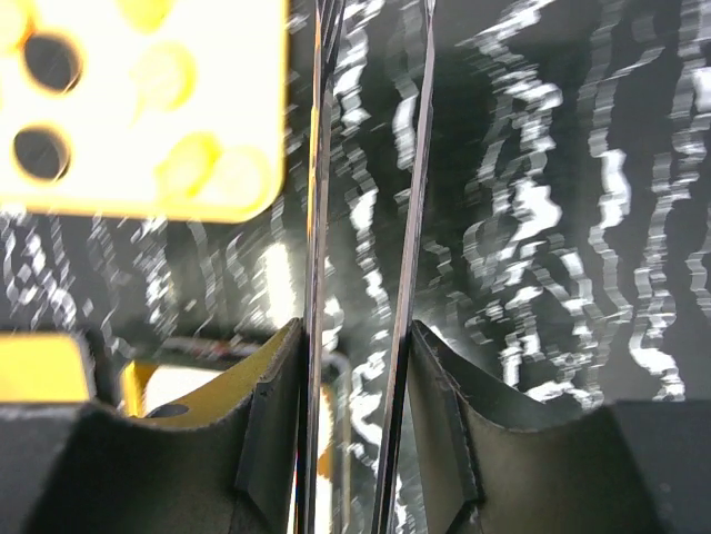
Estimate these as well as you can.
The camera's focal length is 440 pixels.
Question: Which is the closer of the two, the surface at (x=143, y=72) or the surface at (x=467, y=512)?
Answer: the surface at (x=467, y=512)

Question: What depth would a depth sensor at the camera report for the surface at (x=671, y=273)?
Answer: 304 millimeters

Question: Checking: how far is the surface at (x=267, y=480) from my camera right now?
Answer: 85 millimeters

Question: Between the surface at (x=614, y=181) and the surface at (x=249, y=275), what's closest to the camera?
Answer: the surface at (x=614, y=181)

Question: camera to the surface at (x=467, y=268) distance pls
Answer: 328 millimeters

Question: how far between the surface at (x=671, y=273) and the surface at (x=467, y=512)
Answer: 314 millimeters

